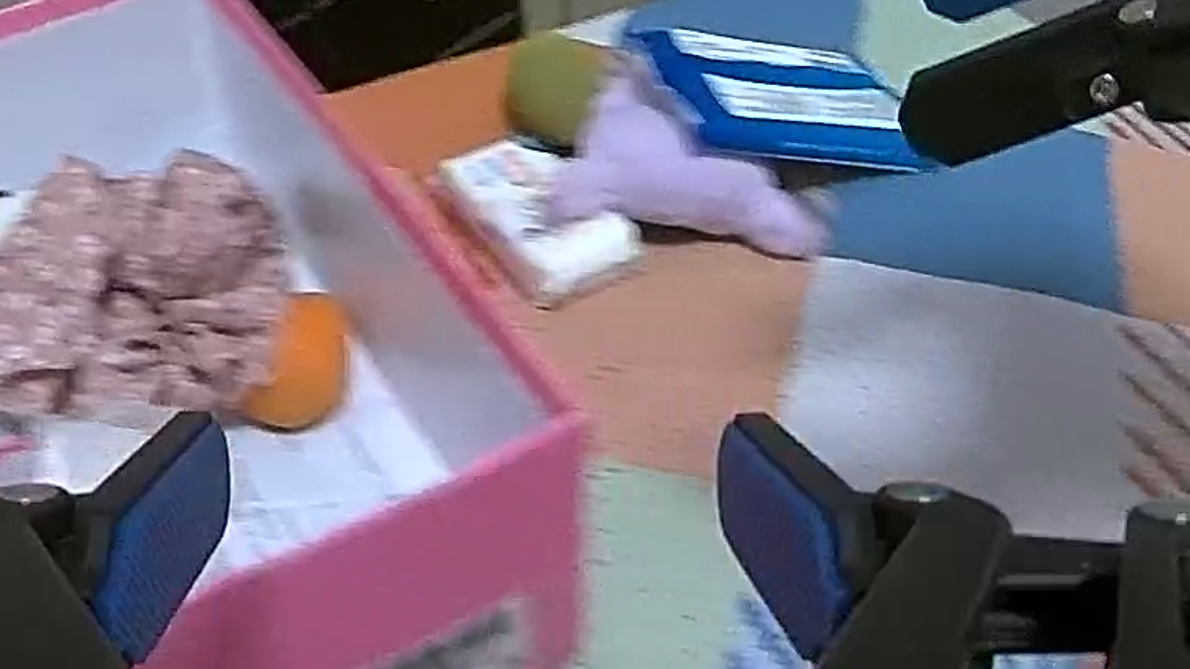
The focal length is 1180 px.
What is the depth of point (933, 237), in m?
0.440
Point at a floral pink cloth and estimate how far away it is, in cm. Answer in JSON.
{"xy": [134, 291], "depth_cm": 36.4}
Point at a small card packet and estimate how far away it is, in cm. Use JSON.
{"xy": [529, 226], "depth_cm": 43.8}
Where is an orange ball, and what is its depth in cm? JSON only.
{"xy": [299, 379], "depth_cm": 37.5}
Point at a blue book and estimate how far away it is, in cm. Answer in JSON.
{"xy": [760, 96], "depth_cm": 45.3}
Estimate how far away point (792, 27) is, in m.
0.578
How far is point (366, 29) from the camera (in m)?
1.045
